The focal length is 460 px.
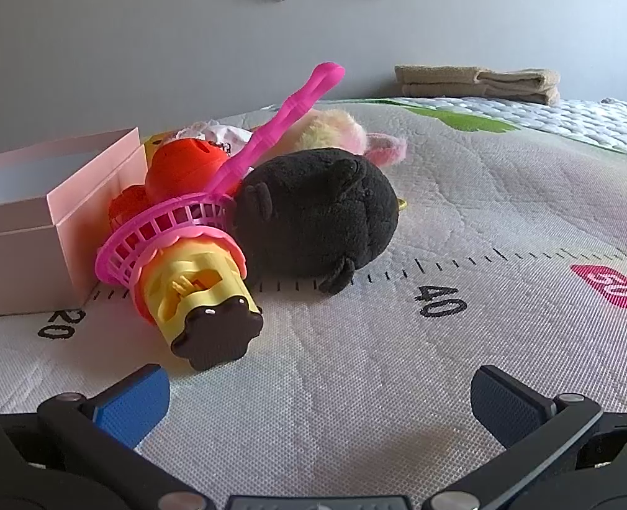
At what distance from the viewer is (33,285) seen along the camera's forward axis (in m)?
0.230

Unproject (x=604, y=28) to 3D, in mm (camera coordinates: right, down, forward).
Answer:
(1047, -824, 1307)

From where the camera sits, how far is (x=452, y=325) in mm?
209

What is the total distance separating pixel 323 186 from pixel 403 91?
103.4 centimetres

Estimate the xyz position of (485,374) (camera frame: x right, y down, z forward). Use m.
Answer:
(0.047, 0.033, 0.119)

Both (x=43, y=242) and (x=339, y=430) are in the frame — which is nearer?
(x=339, y=430)

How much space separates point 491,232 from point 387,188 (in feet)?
0.326

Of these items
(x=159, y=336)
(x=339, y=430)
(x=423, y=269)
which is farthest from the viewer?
(x=423, y=269)

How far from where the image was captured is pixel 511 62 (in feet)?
4.210

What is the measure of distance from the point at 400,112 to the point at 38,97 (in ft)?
3.211

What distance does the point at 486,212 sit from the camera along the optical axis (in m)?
0.337

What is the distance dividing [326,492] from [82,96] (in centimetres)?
119.6

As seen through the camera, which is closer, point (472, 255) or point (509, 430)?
point (509, 430)

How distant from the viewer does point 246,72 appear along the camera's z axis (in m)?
1.126

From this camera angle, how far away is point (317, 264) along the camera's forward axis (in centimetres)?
24.6

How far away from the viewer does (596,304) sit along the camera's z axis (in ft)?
0.674

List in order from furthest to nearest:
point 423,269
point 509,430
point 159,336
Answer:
point 423,269, point 159,336, point 509,430

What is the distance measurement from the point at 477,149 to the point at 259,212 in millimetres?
275

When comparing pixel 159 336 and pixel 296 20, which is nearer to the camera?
pixel 159 336

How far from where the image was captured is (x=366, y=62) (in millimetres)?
1182

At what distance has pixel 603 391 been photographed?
0.152 metres

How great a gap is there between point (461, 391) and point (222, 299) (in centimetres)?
10.1

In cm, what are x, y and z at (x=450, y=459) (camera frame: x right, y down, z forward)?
(4.6, 6.8, 14.2)
